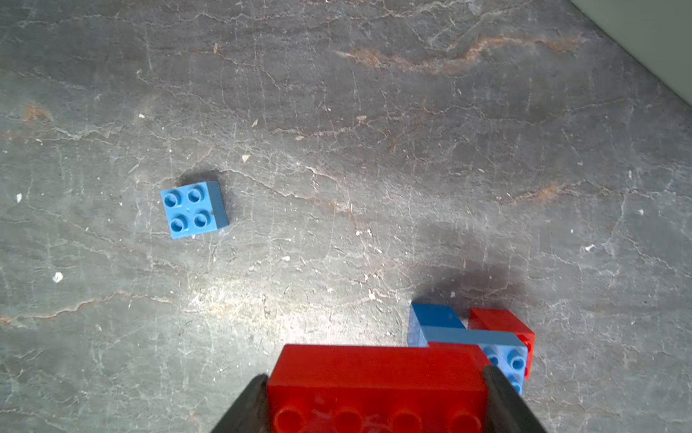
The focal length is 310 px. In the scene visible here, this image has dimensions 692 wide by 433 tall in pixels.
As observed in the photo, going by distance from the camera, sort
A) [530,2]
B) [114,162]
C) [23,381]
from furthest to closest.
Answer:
[23,381] > [114,162] > [530,2]

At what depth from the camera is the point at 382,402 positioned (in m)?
0.085

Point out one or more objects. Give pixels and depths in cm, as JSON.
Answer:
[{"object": "loose blue four-stud brick", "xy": [193, 209], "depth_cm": 22.0}, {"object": "long red brick", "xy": [375, 410], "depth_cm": 8.5}, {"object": "partial giraffe", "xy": [461, 334], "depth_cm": 19.0}]

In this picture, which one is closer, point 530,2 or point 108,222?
point 530,2

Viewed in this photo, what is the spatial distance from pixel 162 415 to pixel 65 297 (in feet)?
0.372

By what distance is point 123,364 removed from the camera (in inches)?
10.00

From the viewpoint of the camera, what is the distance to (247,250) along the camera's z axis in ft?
0.789

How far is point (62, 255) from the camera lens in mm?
248

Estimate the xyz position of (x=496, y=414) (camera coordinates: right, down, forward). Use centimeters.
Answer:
(3.9, 4.8, 7.5)

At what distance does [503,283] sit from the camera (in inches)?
9.20

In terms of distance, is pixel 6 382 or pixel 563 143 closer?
pixel 563 143

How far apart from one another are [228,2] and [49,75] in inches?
5.31

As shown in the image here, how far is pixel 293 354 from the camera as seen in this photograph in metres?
0.098

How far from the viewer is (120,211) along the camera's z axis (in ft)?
0.795

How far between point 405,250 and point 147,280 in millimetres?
199

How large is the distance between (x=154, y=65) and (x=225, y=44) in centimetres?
5.3

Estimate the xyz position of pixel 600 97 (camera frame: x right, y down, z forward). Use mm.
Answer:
(192, -83, 217)

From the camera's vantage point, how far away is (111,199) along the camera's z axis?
0.242 m
